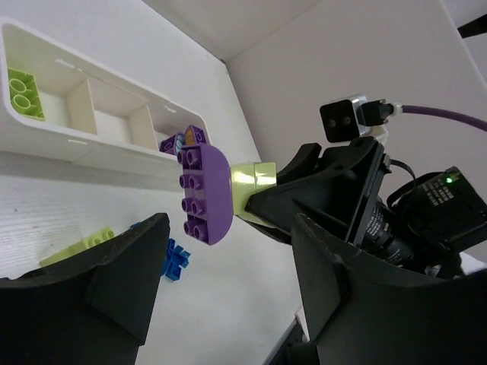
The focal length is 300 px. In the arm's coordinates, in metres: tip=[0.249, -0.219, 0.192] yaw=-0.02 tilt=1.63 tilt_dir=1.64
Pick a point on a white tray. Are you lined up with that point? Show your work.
White tray: pixel (107, 122)
Going straight down, the gripper lands at: (28, 308)
Gap right in the picture ≈ -0.022 m (measured in the arm's xy plane; from this camera angle, the point appears right of the landing spot)
Gap up in the picture ≈ 0.224 m
Picture right, in the arm's axes = (cos(yaw), sin(yaw)) = (cos(-0.02), sin(-0.02)) = (1.000, -0.020)
Picture up, in the arm's axes = (-sin(yaw), cos(yaw)) = (0.020, 1.000)
Move = gap right × picture right + gap up × picture up = -0.022 × (1.000, -0.020) + 0.224 × (0.020, 1.000) = (-0.018, 0.224) m
Goal = tip + move = (0.249, -0.219) + (-0.018, 0.224) = (0.231, 0.005) m
Distance to move = √((-0.018)² + 0.224²) = 0.225 m
Lined up (within 0.02 m)? 0.225 ≥ 0.02, so no
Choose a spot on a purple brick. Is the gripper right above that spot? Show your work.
Purple brick: pixel (207, 205)
Going straight down, the gripper lands at: (28, 308)
Gap right in the picture ≈ 0.006 m
Gap up in the picture ≈ 0.024 m
Picture right, in the arm's axes = (cos(yaw), sin(yaw)) = (cos(-0.02), sin(-0.02)) = (1.000, -0.020)
Picture up, in the arm's axes = (-sin(yaw), cos(yaw)) = (0.020, 1.000)
Move = gap right × picture right + gap up × picture up = 0.006 × (1.000, -0.020) + 0.024 × (0.020, 1.000) = (0.006, 0.024) m
Goal = tip + move = (0.249, -0.219) + (0.006, 0.024) = (0.255, -0.195) m
Distance to move = √(0.006² + 0.024²) = 0.025 m
Lined up (within 0.02 m)? 0.025 ≥ 0.02, so no
